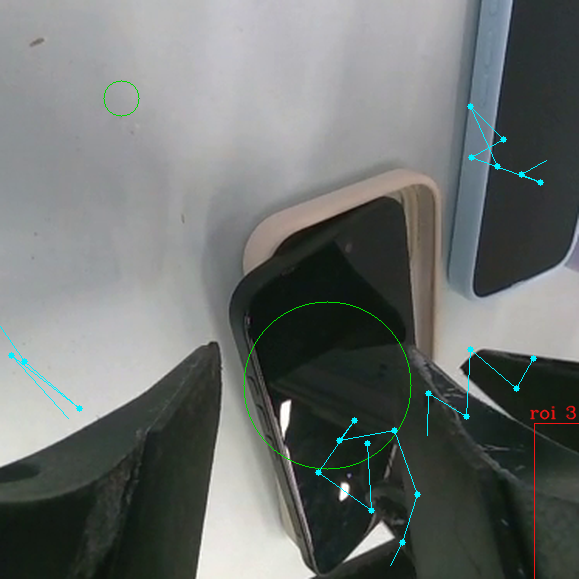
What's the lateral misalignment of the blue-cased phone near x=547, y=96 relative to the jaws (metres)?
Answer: 0.091 to the right
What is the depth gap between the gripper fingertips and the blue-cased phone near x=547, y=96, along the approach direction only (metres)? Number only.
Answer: 0.118
